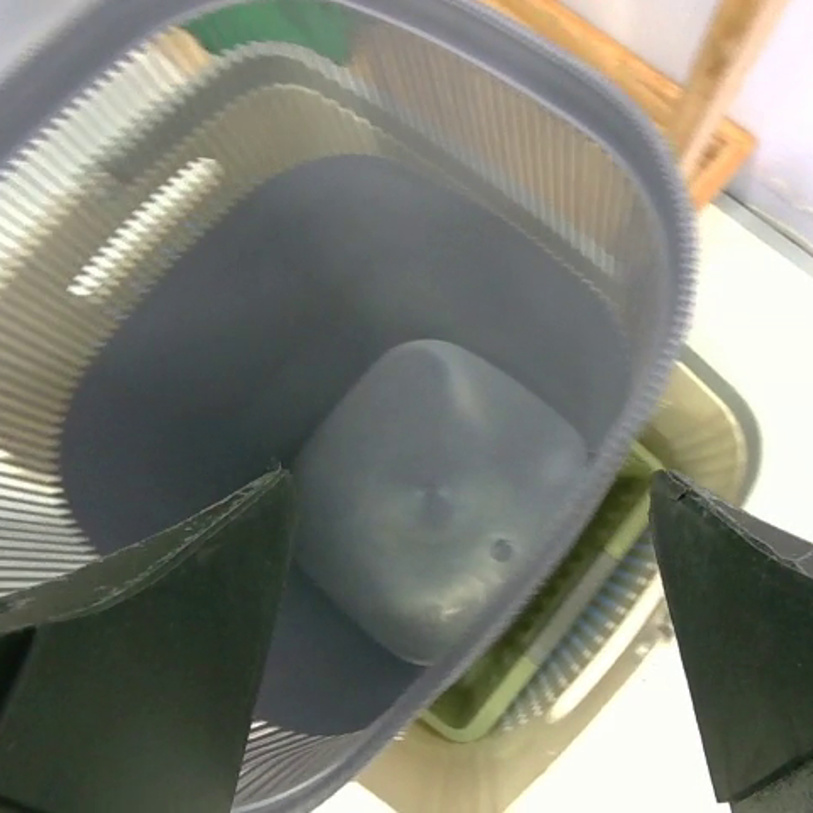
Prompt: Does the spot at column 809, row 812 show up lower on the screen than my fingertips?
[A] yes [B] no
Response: [A]

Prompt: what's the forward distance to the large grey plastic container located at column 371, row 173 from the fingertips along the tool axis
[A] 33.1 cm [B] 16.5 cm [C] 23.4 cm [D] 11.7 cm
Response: [C]

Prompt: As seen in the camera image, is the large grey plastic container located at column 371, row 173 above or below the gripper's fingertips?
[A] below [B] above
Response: [B]

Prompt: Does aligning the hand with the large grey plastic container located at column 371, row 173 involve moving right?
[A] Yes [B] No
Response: [B]

